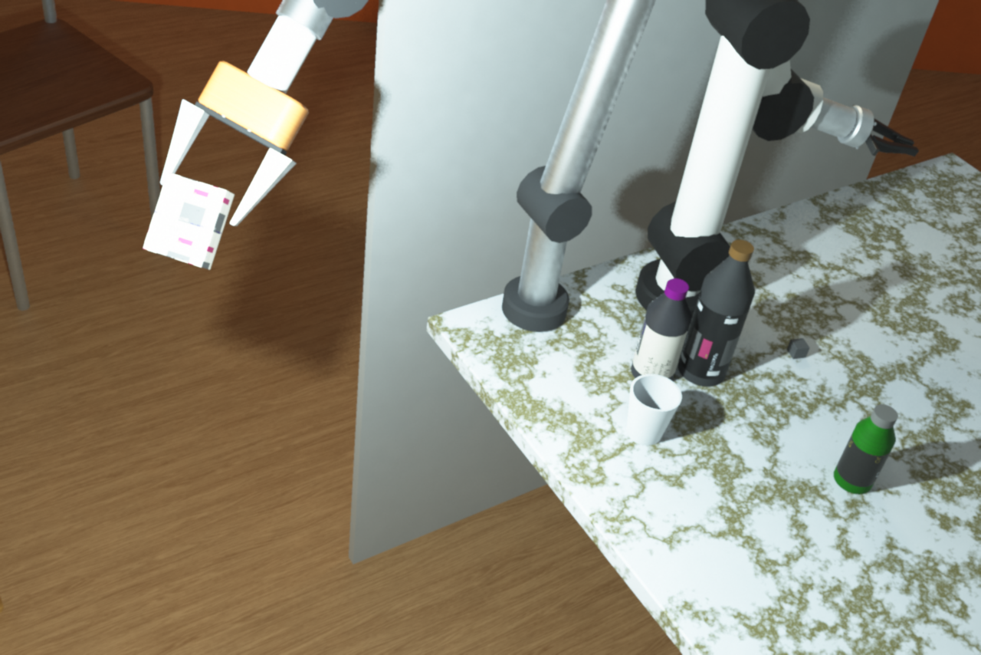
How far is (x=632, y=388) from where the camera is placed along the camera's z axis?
4.854 ft

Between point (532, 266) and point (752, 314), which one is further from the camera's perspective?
point (752, 314)

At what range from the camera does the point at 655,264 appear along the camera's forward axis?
1748 millimetres

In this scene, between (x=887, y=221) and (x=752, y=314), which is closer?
(x=752, y=314)

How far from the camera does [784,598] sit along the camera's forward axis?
1354mm

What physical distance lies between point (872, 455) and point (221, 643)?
125.2 centimetres

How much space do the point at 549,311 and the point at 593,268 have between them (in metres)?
0.176

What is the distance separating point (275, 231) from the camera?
3018 millimetres

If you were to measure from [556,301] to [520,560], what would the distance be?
83.8cm

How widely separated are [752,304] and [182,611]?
47.13 inches

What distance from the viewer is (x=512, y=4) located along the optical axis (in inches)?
62.19

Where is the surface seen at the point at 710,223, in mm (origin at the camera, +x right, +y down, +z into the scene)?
(310, -146, 1609)

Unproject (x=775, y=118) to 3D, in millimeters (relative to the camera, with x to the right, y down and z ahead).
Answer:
(394, -289, 1580)

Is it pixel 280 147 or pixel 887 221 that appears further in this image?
pixel 887 221

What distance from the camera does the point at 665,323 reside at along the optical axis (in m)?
1.522

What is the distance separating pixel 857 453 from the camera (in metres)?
1.452

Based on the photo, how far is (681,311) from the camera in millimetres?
1521
